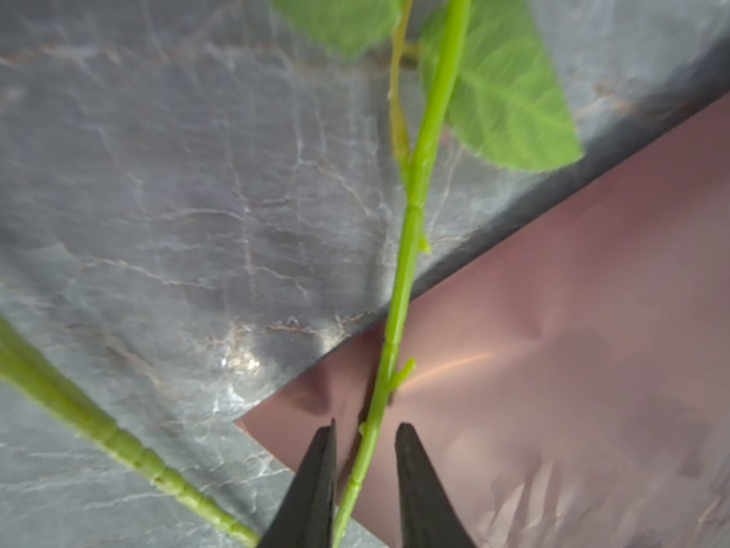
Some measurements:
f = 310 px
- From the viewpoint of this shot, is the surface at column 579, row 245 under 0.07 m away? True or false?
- False
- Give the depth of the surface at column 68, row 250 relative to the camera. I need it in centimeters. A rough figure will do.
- Maybe 7 cm.
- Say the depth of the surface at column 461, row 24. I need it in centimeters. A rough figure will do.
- I'd estimate 7 cm.
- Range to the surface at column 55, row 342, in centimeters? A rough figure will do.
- It's about 8 cm away.
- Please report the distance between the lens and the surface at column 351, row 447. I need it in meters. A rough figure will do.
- 0.12 m, roughly.
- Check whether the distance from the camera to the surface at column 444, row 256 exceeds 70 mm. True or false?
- True
